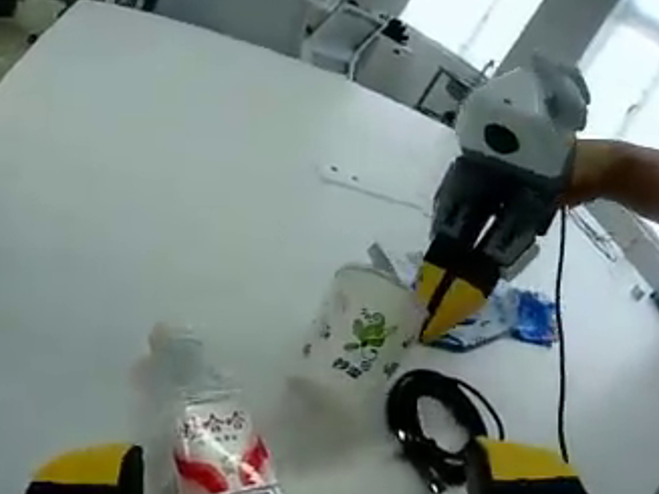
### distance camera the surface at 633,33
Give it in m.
around 2.126 m

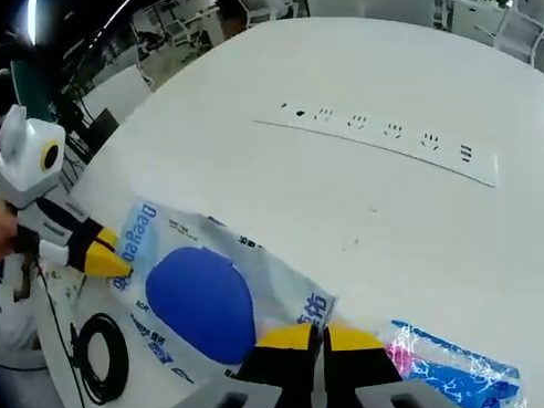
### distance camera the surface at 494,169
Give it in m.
around 0.154 m

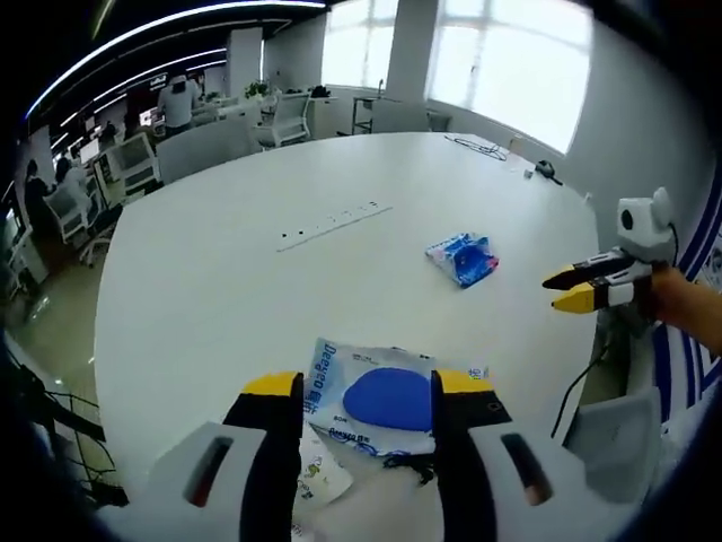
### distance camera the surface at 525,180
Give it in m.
around 0.962 m

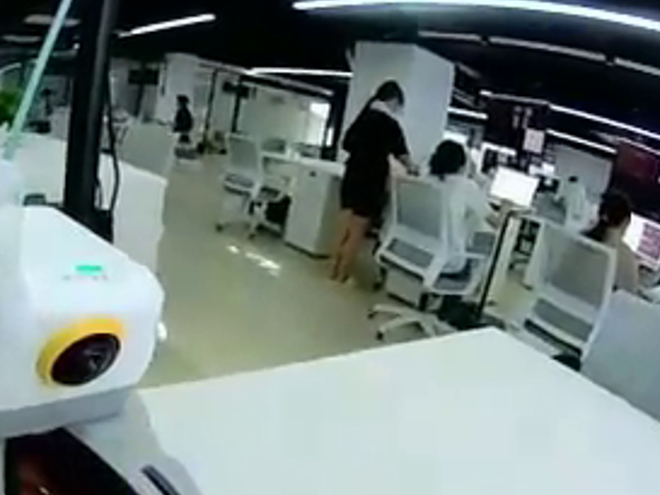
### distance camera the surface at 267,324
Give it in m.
around 2.735 m

